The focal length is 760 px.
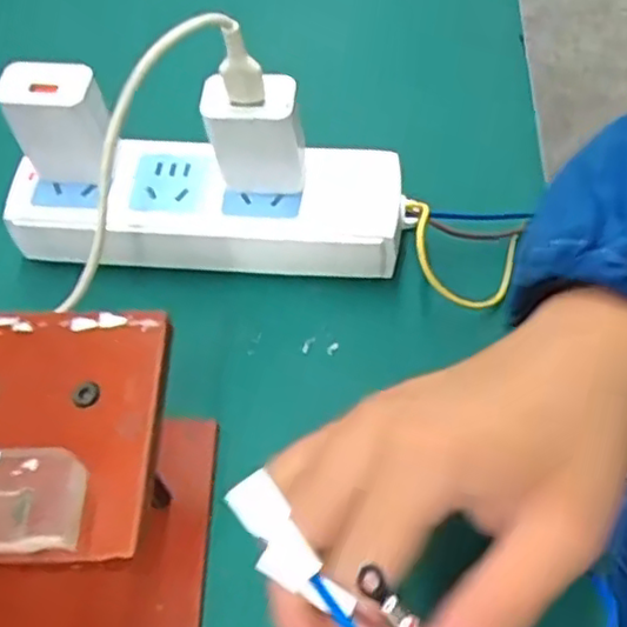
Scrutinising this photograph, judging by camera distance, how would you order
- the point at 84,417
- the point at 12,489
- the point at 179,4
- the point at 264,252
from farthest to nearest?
1. the point at 179,4
2. the point at 264,252
3. the point at 84,417
4. the point at 12,489

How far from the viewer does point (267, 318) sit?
330mm

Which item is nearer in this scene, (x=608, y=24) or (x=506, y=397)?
(x=506, y=397)

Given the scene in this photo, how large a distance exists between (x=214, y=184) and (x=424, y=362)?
0.392 ft

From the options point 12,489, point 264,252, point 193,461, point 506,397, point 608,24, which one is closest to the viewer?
point 12,489

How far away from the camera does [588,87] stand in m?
1.391

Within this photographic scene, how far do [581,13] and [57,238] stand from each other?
1.453 m

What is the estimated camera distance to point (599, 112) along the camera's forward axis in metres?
1.380

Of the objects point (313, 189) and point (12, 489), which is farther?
point (313, 189)

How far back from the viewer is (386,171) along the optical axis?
332 mm

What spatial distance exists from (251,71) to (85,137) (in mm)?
78

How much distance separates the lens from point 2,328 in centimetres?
22.3

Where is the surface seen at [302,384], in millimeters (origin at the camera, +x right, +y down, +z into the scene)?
(-4, 29, 316)

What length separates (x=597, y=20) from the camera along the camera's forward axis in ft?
4.885

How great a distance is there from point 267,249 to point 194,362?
57 mm

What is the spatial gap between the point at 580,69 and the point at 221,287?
1285 millimetres

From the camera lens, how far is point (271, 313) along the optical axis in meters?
0.331

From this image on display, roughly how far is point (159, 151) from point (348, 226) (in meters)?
0.095

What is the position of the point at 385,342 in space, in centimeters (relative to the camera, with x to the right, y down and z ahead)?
(3.1, 1.3, 32.4)

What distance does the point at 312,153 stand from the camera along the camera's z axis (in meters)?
0.337

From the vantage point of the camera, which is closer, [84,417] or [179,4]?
[84,417]

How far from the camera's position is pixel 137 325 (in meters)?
0.222

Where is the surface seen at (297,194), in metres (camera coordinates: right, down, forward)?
(-0.007, -0.051, 0.326)
